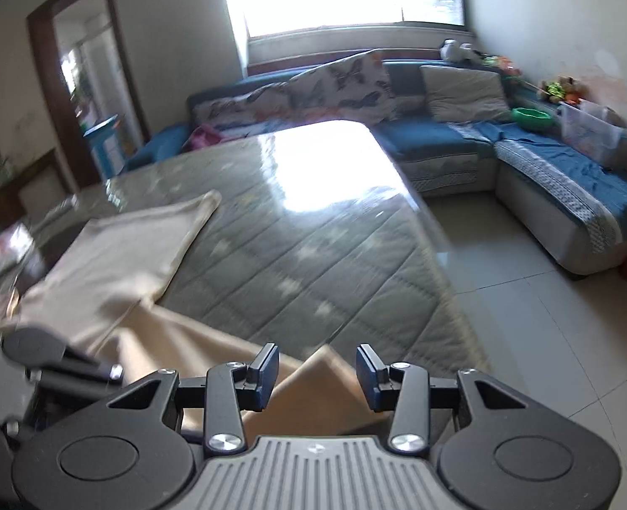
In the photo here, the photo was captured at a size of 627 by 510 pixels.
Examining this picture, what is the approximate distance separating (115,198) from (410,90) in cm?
185.4

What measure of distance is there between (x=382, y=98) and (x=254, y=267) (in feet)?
5.82

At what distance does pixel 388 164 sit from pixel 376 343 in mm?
310

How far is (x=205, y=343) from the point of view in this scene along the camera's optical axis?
0.22 metres

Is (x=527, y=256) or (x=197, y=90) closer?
(x=527, y=256)

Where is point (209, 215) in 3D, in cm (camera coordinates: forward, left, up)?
(38.7, 13.4, 5.2)

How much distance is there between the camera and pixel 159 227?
384 mm

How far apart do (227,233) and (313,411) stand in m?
0.25

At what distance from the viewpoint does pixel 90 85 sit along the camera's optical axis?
2783 mm

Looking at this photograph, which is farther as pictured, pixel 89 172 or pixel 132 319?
pixel 89 172

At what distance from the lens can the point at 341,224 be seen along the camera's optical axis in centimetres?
32.9

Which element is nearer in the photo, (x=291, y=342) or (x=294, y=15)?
(x=291, y=342)

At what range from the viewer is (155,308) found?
0.26m

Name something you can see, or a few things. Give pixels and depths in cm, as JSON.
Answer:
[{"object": "blue sofa", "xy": [568, 170], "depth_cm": 100.4}]

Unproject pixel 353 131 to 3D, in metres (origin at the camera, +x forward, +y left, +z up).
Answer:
(0.591, -0.078, 0.248)

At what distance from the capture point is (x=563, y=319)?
87.1cm

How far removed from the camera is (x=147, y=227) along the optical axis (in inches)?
15.53

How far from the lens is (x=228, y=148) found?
0.62m
